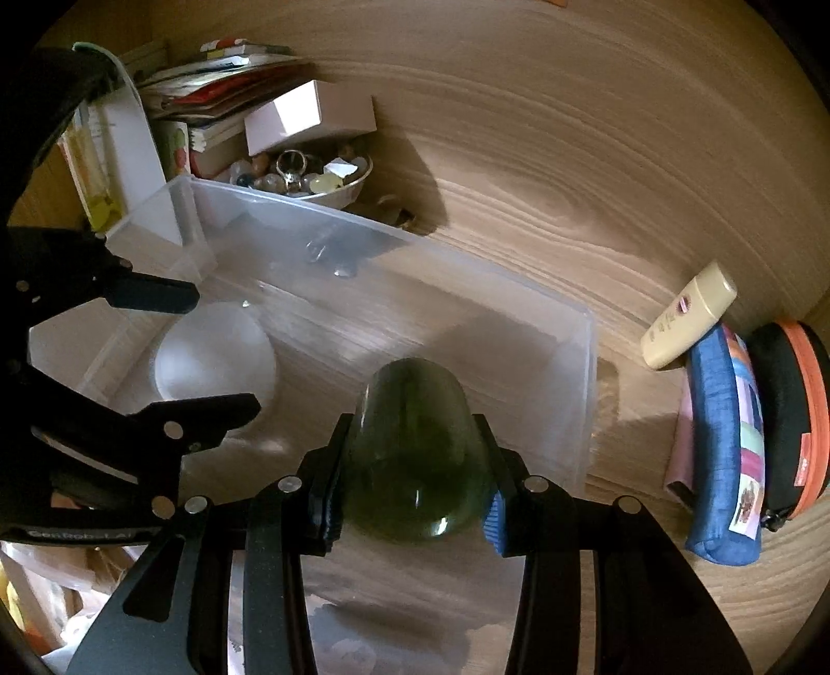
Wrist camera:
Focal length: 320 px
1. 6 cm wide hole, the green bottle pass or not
yes
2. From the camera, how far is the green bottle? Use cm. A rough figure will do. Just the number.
8
